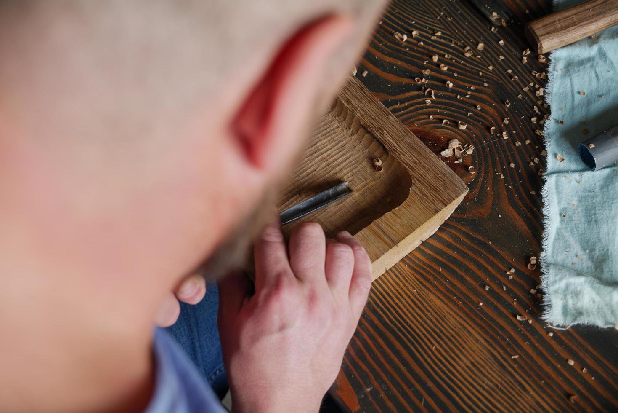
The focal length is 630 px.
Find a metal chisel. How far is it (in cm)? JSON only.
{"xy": [315, 202], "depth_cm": 46.4}
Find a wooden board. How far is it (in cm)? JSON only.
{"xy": [375, 192], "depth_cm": 48.1}
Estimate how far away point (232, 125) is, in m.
0.261
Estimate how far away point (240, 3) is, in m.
0.239
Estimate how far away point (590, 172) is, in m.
0.508
